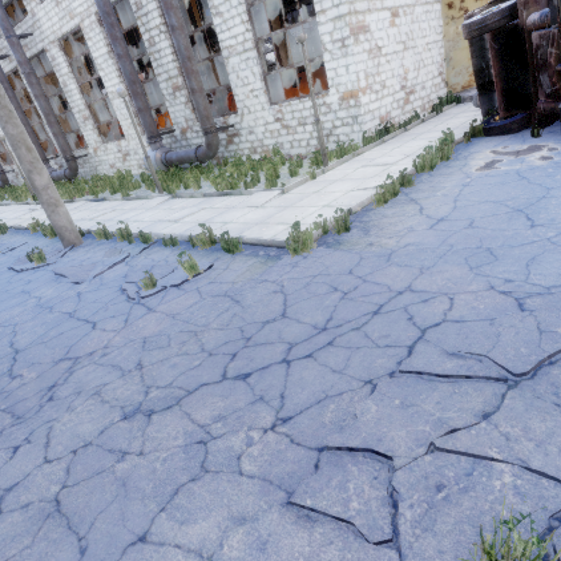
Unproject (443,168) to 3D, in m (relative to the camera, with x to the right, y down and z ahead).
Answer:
(3.63, -2.43, 9.53)

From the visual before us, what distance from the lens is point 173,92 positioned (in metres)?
19.6

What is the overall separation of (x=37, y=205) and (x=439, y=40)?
19990 millimetres

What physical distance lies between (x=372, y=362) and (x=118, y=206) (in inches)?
555

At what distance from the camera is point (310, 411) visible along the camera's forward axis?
3.49m

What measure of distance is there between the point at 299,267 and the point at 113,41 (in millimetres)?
16998

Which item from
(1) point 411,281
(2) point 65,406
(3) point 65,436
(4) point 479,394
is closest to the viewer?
(4) point 479,394

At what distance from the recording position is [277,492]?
2828 mm

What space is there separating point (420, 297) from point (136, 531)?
3.55m

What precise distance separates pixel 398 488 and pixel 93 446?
2.78 m

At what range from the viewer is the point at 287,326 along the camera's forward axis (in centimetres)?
490

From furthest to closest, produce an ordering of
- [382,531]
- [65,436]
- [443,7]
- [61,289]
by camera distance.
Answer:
[443,7] > [61,289] > [65,436] > [382,531]

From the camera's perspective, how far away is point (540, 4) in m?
9.60

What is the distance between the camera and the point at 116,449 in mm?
3699

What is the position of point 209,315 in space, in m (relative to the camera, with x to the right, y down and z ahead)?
(-0.93, 0.50, 5.71)

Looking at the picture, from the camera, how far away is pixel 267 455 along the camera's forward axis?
317cm

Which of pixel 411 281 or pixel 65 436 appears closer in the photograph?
pixel 65 436

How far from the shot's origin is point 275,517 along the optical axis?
8.55 ft

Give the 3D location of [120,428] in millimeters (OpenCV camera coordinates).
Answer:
(-1497, 1412, 3964)

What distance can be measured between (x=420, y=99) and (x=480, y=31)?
679cm

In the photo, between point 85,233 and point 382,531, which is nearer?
point 382,531

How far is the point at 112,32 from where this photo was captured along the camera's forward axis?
18618 millimetres

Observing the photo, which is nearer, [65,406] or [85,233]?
[65,406]
